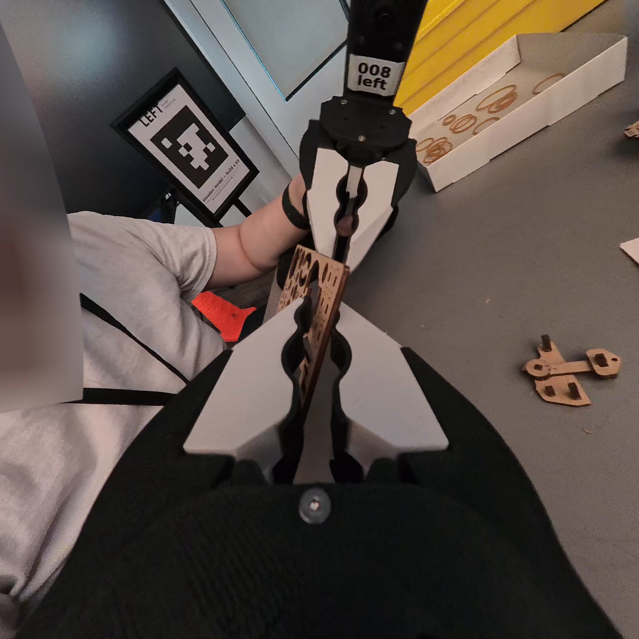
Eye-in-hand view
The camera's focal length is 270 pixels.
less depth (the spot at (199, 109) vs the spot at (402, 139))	The spot at (402, 139).
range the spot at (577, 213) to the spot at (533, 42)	294 millimeters.
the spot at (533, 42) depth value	322 millimeters.
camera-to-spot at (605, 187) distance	194 millimeters.
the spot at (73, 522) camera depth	233 millimeters.
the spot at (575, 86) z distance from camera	240 millimeters.
